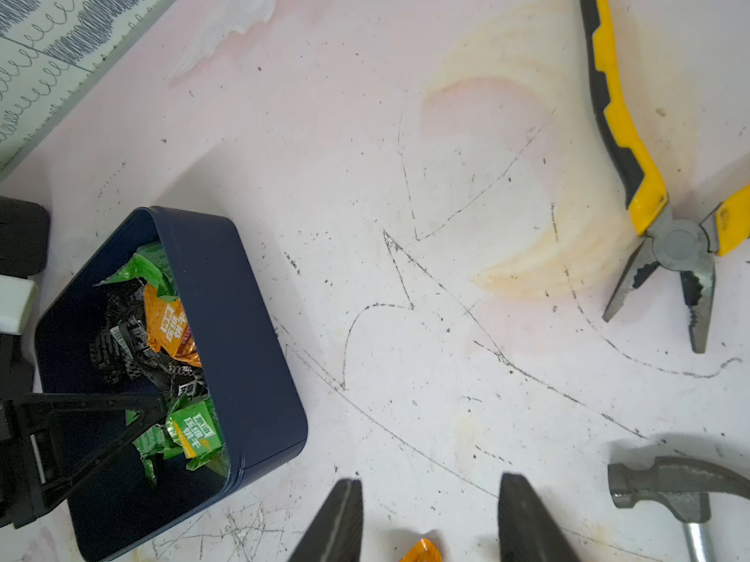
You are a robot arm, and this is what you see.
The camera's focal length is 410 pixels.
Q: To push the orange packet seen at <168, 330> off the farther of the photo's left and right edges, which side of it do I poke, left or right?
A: left
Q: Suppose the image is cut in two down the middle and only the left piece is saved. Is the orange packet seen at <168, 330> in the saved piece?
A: yes
